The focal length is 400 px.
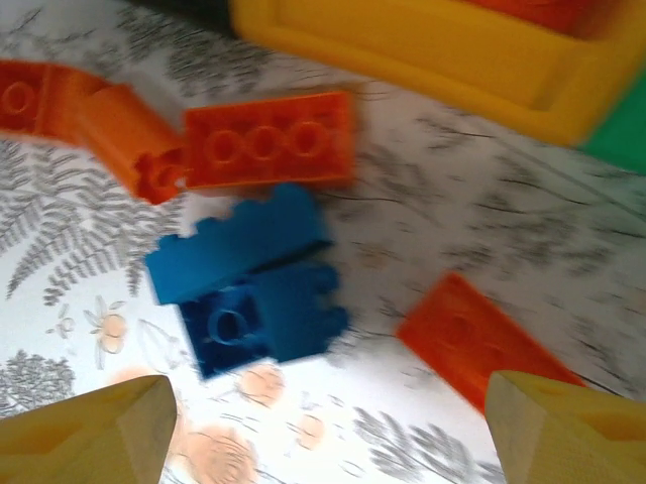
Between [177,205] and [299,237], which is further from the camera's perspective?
[177,205]

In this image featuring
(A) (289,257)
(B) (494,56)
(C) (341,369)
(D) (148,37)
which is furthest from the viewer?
(D) (148,37)

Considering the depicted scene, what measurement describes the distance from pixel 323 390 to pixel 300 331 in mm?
43

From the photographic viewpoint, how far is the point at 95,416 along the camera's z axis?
7.0cm

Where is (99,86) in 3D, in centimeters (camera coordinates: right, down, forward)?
(-10.0, -6.8, 17.1)

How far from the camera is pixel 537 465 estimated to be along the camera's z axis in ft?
0.242

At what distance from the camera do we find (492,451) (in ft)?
0.478

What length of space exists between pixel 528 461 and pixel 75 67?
0.232 metres

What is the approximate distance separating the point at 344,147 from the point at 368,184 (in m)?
0.025

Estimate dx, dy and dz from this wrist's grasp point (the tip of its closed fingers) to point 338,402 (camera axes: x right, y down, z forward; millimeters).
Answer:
(4, 29, 63)

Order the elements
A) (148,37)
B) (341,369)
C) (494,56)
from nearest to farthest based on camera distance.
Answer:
(494,56)
(341,369)
(148,37)

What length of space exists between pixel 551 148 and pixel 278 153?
10.3 centimetres

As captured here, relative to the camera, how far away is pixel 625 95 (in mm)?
103

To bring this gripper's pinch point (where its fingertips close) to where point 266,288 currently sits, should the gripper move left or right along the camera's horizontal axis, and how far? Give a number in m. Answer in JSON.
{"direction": "left", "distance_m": 0.021}

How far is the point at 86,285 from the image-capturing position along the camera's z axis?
0.180m

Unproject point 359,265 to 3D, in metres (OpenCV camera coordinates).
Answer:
(0.014, 0.010, 0.158)

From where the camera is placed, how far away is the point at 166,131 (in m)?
0.151

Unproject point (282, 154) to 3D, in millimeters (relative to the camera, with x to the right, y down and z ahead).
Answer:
(-16, -32, 146)

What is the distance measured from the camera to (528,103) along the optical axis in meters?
0.116

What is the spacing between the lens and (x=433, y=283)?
0.153 meters

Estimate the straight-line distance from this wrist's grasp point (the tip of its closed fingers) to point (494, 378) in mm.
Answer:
38

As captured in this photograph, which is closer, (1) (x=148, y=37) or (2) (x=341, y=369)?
(2) (x=341, y=369)

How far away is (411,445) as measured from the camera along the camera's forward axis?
0.495 ft

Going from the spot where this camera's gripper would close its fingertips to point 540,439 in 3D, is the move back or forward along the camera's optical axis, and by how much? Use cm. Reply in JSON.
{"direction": "back", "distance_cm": 2.1}

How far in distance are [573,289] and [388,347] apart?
7.2cm

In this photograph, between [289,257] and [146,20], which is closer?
[289,257]

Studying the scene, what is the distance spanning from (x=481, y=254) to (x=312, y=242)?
0.220ft
